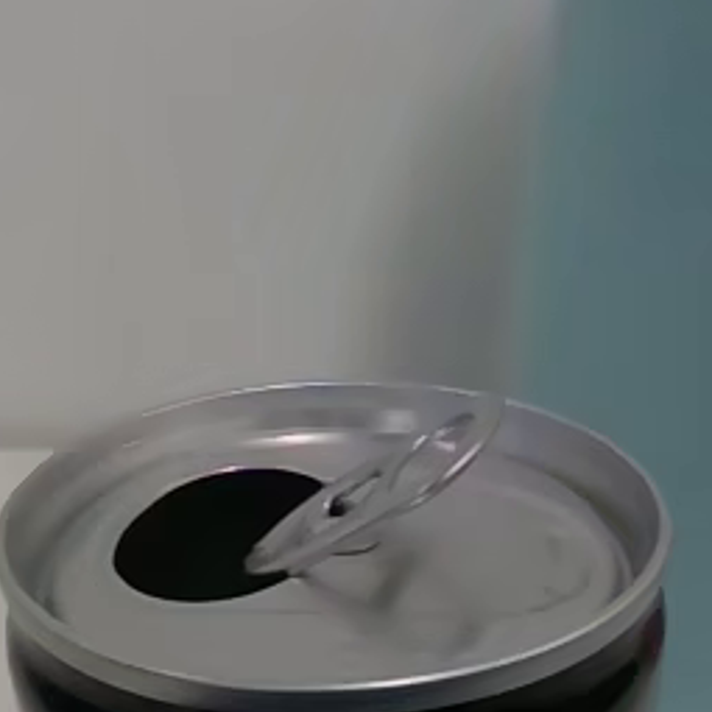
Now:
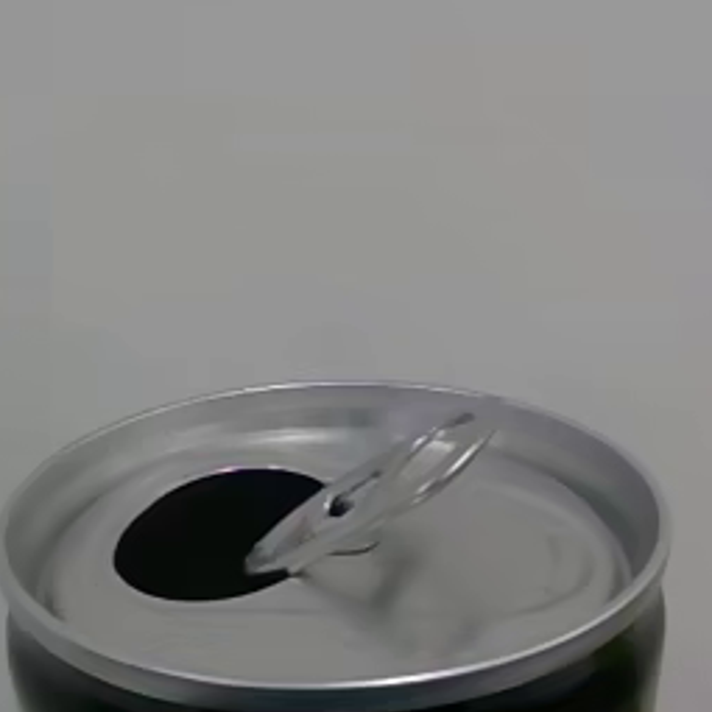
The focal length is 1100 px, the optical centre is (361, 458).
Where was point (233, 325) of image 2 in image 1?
out of view
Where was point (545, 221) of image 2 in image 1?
out of view
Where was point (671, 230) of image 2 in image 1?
out of view
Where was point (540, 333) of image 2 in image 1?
out of view
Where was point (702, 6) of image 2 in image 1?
out of view
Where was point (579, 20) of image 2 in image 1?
out of view
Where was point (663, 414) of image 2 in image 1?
out of view
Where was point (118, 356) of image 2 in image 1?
out of view
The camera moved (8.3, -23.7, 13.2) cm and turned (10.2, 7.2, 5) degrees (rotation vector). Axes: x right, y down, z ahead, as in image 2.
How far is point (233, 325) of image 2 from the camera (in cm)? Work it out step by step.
Match in image 1: out of view, so can't triangulate
Estimated depth ≈ 20.1 cm
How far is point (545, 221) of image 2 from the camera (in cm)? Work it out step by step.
Match in image 1: out of view, so can't triangulate
Estimated depth ≈ 20.8 cm
